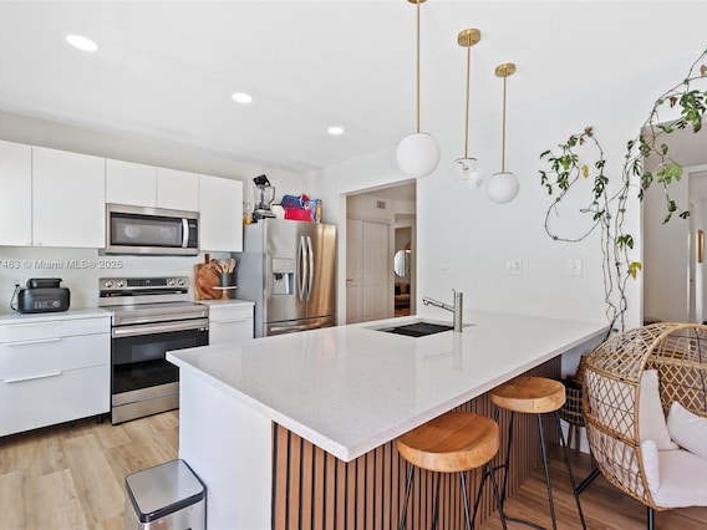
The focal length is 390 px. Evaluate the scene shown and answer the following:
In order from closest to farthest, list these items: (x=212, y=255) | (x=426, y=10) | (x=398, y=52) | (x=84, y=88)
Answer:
(x=426, y=10) → (x=398, y=52) → (x=84, y=88) → (x=212, y=255)

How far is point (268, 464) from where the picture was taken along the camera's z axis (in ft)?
3.53

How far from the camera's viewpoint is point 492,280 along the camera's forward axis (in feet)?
9.76

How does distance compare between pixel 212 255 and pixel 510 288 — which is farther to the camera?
pixel 212 255

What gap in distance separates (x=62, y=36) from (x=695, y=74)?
11.1ft

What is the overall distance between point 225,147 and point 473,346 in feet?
10.4

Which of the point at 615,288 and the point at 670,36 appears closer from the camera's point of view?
the point at 670,36

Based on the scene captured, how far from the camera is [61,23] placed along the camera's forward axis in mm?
1896

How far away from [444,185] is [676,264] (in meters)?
3.50

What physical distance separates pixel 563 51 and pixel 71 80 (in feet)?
9.66

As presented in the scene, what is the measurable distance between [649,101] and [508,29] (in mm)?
1076

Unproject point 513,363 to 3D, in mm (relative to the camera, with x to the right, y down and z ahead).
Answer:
(602, 371, 1439)

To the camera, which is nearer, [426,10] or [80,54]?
[426,10]

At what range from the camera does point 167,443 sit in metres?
2.70

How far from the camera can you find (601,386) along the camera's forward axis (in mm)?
1710

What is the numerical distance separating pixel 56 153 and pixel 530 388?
356 centimetres

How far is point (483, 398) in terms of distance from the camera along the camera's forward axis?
1.91 metres

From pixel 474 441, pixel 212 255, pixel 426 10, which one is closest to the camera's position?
pixel 474 441

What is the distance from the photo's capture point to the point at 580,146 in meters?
2.55

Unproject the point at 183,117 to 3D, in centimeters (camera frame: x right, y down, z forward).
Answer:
(-134, -117, 307)

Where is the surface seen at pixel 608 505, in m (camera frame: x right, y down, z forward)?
(1.30, 1.23, 1.94)

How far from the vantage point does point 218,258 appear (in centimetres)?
417

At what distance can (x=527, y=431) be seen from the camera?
7.33 ft
